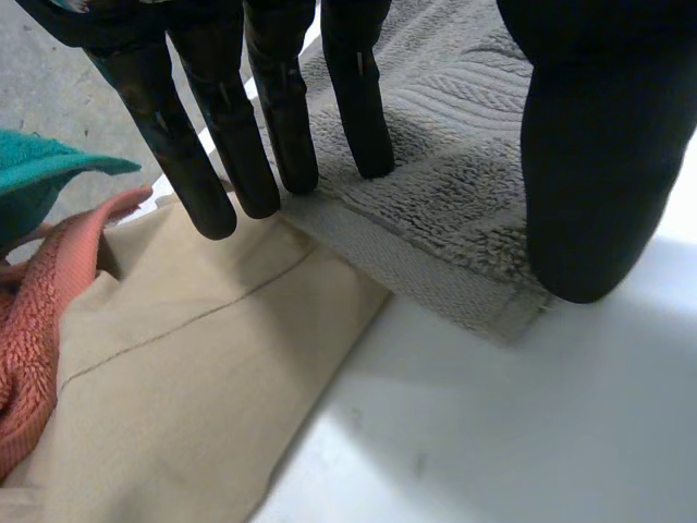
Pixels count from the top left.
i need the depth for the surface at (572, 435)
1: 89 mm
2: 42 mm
1

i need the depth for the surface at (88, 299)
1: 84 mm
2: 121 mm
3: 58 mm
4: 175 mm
4

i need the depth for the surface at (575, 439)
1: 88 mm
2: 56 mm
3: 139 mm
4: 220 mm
1

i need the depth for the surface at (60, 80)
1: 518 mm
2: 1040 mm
1

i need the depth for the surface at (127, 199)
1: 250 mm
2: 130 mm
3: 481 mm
1

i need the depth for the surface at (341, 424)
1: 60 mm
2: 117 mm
2

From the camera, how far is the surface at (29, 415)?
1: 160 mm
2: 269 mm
1

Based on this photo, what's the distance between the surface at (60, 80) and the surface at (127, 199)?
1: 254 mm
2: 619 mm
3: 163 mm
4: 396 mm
4

